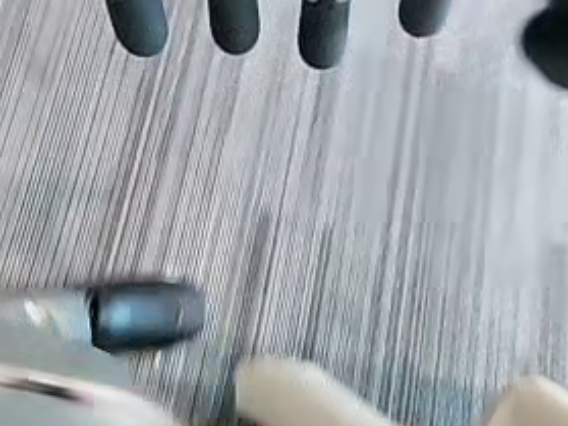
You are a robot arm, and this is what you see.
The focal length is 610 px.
The spot at pixel <253, 88> — depth, in mm?
639 mm
How far is it from the spot at pixel <253, 88> over to the spot at pixel <257, 190>, in mm?
109 mm
For this image, determine the depth of the spot at pixel <257, 190>. [mm]
625 mm
Measure the straight-line distance from the spot at pixel <159, 129> to the spot at pixel <220, 184>. [mm]
83 mm
